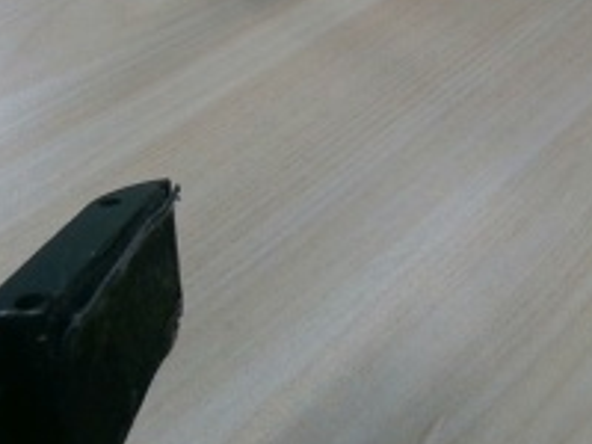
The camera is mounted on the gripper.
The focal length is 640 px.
1. Is the point at (x=407, y=179) farther from the camera than the point at (x=492, y=39), or is it the other way around?
point at (x=492, y=39)
2. please estimate depth for the point at (x=226, y=424)
Measure in cm. Just the number.
14.0
3. How far is the point at (x=463, y=105) from me, looking through this camera? Measure in cm. Just the number.
18.6
4. Is the point at (x=350, y=185) in excess of 40 centimetres from the lens?
no
5. I want to know how far the point at (x=253, y=173) is from the camera. Measure in cm. Just the number.
17.8
6. is the camera less than 10 centimetres away from the point at (x=63, y=294)
yes
7. If I drew a straight line from the point at (x=63, y=294) to the point at (x=492, y=39), how long would it be? Measure in cm. Just the number.
17.1
8. I'd like to know the distance between the point at (x=463, y=105) and the point at (x=253, y=173). Measure in cm. Just the number.
6.6
